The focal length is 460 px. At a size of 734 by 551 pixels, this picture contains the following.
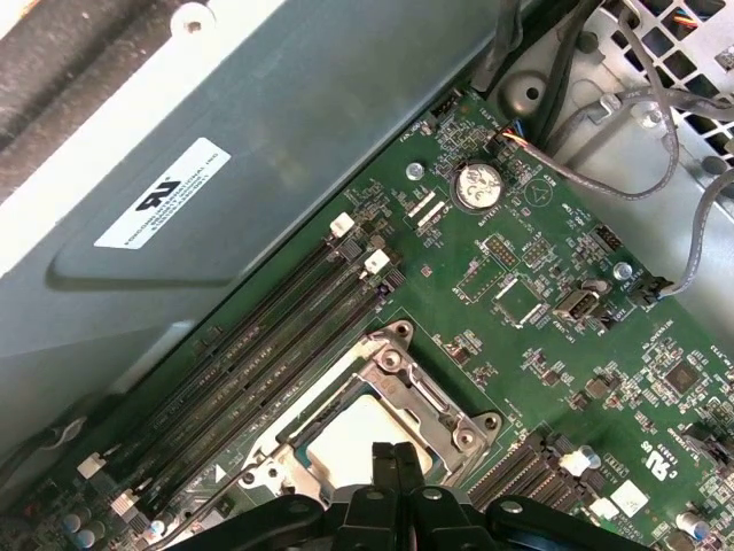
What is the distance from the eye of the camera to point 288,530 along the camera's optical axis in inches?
3.82

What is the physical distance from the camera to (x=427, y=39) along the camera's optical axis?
13.7 cm

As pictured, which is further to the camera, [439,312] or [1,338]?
[439,312]

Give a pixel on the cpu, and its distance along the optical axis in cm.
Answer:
(350, 434), 19.0 cm

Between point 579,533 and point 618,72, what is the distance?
0.207 m

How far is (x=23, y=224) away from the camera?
0.170ft

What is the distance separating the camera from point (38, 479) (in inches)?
7.93

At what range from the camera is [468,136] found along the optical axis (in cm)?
20.0

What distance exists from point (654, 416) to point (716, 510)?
0.049 m

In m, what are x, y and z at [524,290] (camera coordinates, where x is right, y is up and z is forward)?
(0.069, -0.004, 0.199)

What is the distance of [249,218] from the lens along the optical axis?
0.144 meters

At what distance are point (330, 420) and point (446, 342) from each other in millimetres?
60

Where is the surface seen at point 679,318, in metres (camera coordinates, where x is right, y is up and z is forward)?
(0.138, -0.017, 0.198)

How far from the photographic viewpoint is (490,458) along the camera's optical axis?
0.649 ft

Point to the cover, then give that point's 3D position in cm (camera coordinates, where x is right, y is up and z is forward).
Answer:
(397, 367), at (1.3, -3.7, 19.2)

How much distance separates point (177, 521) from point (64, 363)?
105mm

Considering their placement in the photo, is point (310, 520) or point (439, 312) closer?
point (310, 520)

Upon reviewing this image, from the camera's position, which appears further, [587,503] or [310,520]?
[587,503]

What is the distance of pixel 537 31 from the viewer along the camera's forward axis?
214mm
